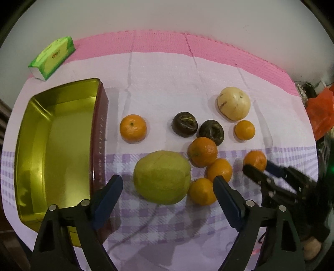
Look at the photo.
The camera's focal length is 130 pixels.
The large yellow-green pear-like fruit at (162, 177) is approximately 63 mm in width.
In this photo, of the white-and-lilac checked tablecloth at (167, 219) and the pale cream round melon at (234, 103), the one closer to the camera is the white-and-lilac checked tablecloth.
